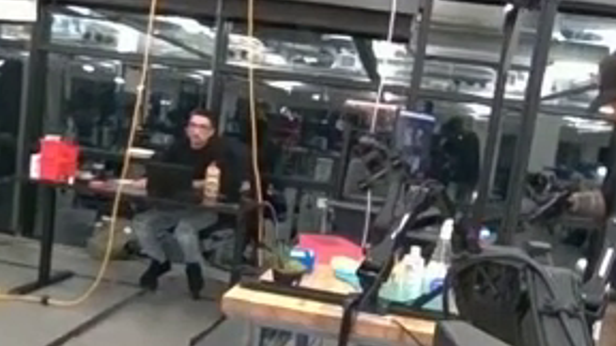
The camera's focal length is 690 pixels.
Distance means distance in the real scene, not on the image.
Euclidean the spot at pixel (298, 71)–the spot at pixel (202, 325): 1.95 m
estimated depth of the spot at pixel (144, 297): 4.75 m
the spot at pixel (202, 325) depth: 4.40 m
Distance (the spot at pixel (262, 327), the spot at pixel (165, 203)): 2.59 m
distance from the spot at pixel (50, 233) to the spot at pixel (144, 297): 0.77 m
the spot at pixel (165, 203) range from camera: 4.52 m
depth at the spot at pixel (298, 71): 5.09 m
